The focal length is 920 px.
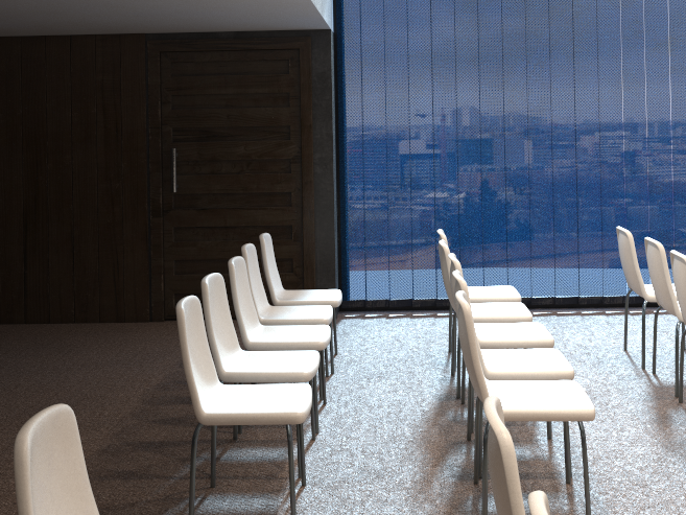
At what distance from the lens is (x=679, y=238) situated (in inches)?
309

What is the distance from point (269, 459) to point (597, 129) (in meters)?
4.52

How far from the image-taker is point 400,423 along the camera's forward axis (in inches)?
204

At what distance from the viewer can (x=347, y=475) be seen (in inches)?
176

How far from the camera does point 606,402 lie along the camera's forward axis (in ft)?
17.8

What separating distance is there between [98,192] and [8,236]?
86 cm

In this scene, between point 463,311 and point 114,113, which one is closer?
point 463,311

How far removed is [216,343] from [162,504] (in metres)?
0.78

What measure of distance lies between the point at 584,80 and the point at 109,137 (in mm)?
4113

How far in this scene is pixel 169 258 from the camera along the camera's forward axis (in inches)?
313

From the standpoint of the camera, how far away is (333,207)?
7800 mm

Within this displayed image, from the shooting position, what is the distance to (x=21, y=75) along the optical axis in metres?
7.79

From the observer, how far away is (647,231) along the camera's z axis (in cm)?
791

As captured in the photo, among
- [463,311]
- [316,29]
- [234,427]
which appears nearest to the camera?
[463,311]

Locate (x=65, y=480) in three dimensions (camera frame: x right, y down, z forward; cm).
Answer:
(-74, 58, 258)

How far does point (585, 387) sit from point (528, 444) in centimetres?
111

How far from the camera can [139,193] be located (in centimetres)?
785

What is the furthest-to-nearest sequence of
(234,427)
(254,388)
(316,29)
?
(316,29), (234,427), (254,388)

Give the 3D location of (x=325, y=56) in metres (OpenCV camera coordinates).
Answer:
(-0.15, -1.69, 7.62)

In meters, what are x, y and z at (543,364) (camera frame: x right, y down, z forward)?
(0.97, 0.51, 4.53)

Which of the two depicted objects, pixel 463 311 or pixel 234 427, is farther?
pixel 234 427

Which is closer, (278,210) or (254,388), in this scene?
(254,388)

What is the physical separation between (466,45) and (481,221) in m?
1.54
